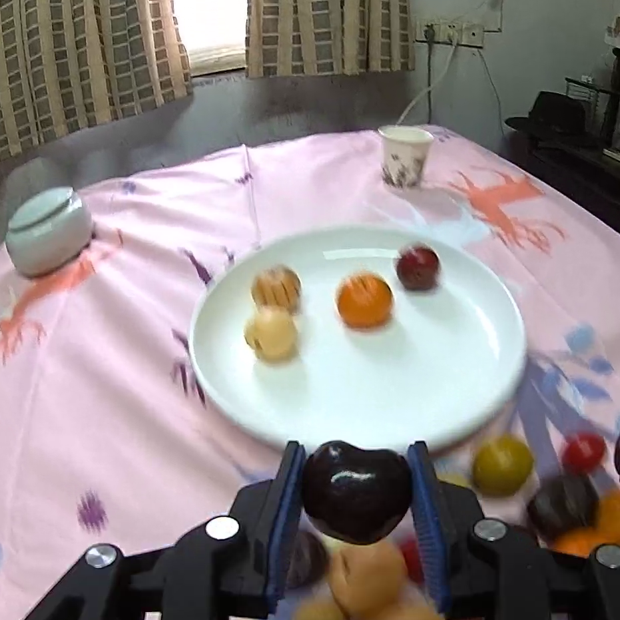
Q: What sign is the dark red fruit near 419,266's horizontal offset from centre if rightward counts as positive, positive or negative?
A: Positive
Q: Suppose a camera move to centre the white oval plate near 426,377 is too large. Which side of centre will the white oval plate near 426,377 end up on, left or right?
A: Left
